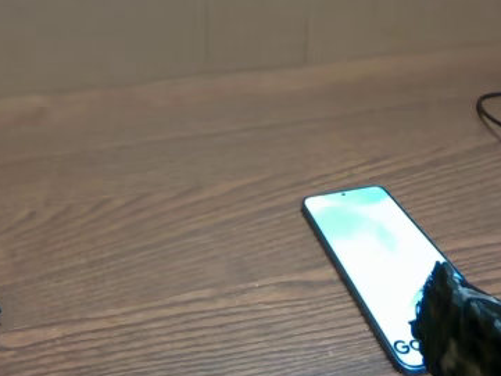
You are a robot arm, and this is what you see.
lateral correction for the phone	Right 12.1 cm
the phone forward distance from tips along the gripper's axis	17.9 cm
